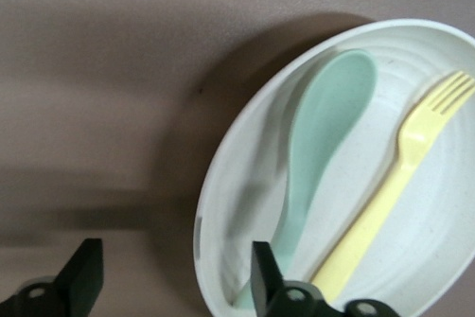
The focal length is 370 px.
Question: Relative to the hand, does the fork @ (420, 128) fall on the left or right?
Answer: right

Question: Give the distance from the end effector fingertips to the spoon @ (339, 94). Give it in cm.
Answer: 11.3 cm

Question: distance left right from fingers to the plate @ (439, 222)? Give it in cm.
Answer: right by 17.1 cm

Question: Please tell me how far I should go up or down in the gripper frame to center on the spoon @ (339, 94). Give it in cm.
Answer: up by 7.9 cm

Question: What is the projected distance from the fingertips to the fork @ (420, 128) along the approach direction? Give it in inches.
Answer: 2.0 in

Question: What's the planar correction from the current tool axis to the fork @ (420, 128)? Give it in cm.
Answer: right by 13.8 cm and up by 6.0 cm

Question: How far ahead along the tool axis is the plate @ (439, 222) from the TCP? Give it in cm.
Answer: 7.9 cm

